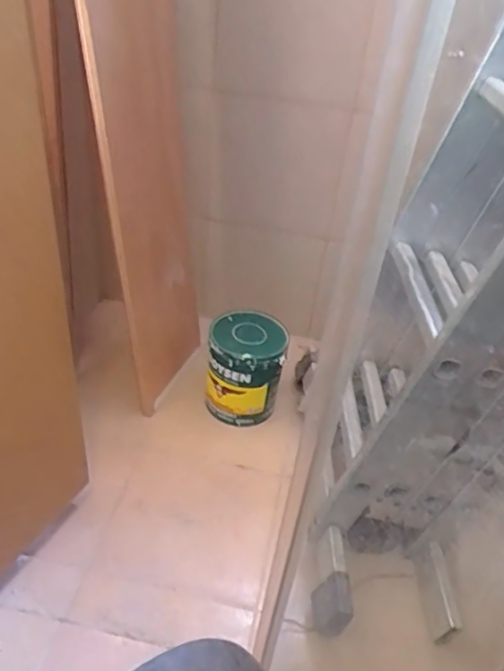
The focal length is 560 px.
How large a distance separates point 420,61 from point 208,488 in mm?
991

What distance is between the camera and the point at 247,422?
133.5 cm

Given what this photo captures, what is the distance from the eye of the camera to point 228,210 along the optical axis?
5.329 ft

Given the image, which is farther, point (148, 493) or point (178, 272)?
point (178, 272)

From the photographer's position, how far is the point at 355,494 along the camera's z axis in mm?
939

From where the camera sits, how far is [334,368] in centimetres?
45.2

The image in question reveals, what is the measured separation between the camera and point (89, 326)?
1599mm

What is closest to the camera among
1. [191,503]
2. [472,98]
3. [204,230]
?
[472,98]

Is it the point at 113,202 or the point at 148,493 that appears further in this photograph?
the point at 148,493

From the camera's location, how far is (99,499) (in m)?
1.140

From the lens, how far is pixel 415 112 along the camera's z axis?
0.337 metres

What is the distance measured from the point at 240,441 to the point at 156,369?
0.272m

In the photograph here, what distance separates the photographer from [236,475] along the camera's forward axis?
120.4cm

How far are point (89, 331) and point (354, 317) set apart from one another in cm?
127.7

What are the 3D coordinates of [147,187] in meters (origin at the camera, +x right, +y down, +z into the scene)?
(-0.209, -0.293, 1.134)

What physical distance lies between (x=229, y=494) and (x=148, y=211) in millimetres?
608

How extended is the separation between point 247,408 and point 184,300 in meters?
0.319

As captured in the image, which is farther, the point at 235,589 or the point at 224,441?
the point at 224,441

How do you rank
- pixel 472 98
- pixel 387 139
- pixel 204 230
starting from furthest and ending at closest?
pixel 204 230
pixel 472 98
pixel 387 139

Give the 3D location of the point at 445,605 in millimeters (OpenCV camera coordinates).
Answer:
(336, 470, 961)

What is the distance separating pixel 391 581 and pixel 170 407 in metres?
0.656

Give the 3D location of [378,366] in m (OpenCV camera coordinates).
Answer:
(0.278, 0.070, 1.238)

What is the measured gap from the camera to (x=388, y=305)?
1.138 meters
